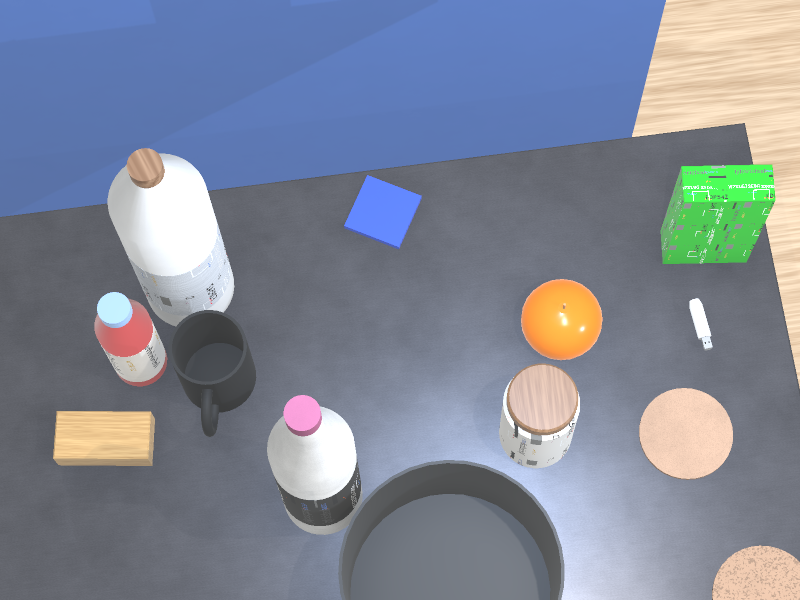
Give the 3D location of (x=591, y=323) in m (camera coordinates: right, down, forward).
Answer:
(0.182, 0.022, 1.770)

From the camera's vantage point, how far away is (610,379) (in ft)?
5.957

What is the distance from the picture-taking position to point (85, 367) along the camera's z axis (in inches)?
71.98

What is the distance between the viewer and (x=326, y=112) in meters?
2.477

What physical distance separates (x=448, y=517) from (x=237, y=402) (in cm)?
23.2

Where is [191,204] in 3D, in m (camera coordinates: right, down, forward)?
(-0.181, -0.083, 1.612)

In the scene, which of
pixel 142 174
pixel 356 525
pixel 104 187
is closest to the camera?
pixel 142 174

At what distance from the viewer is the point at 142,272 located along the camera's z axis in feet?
5.598

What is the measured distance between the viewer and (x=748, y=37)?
9.781 feet

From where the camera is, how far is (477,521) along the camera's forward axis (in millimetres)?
1769

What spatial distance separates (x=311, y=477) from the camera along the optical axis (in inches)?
62.22

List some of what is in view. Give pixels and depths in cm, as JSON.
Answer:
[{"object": "bottle", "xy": [130, 339], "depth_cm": 170.3}, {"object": "coaster", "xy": [685, 433], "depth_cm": 179.3}]

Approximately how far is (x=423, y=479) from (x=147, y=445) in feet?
0.884

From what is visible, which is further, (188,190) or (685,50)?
(685,50)

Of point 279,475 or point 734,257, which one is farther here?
point 734,257

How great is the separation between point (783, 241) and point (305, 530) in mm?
1330

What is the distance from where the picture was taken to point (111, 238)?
6.140ft

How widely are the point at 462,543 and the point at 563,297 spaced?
25.2 centimetres
